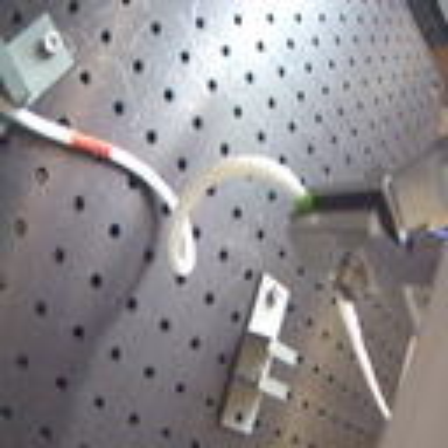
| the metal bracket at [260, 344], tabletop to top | 1.2 inches |
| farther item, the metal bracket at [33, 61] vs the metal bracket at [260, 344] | The metal bracket at [260, 344] |
